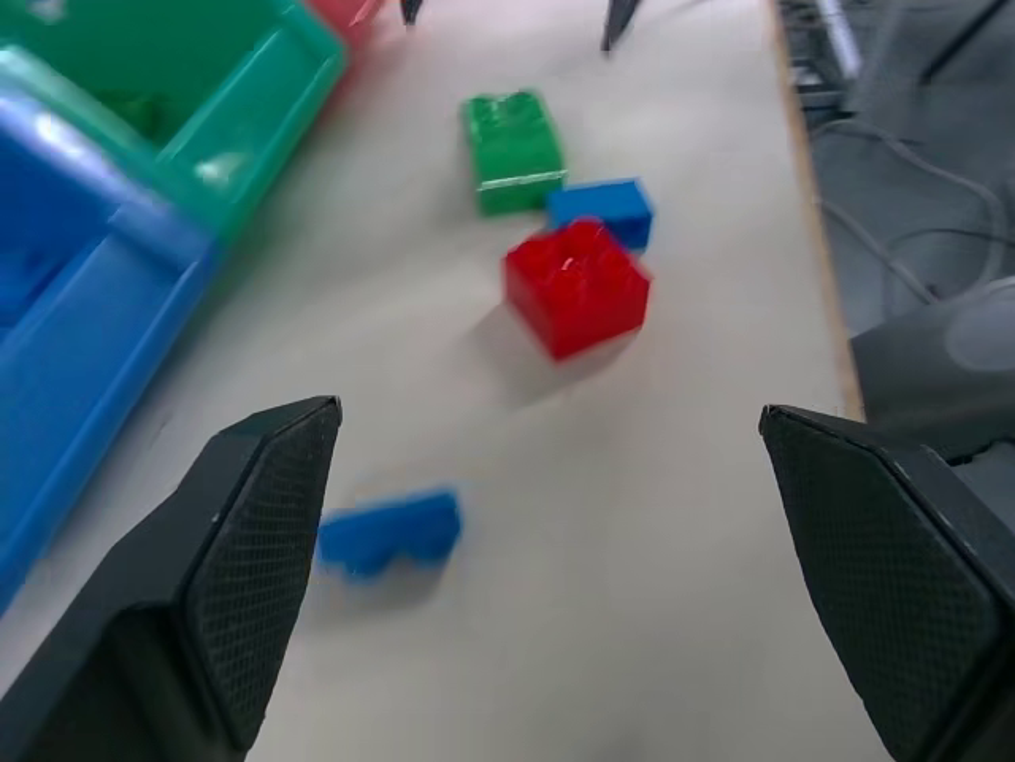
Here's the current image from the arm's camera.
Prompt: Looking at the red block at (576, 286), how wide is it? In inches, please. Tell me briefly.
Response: Close to 1.5 in.

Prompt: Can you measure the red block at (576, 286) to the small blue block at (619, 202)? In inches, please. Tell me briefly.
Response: 2.0 in or so.

